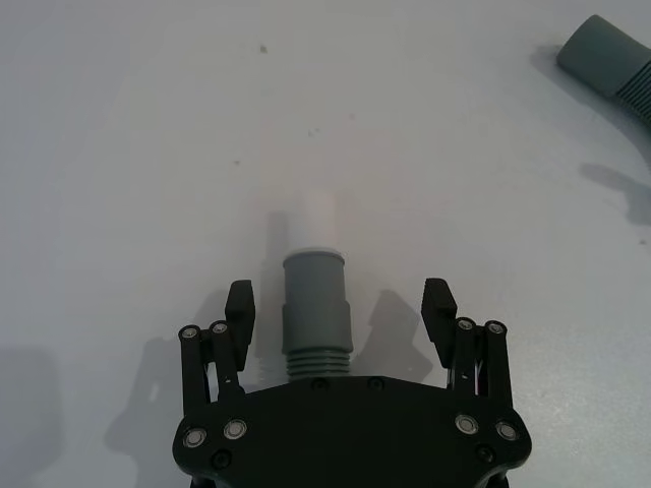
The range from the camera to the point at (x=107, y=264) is 19 centimetres.
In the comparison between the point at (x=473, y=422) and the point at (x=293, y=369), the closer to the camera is the point at (x=473, y=422).
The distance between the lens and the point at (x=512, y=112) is 24 centimetres.
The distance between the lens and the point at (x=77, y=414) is 16 centimetres.
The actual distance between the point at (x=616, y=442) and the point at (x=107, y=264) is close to 24 centimetres.
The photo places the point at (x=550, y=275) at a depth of 20 centimetres.
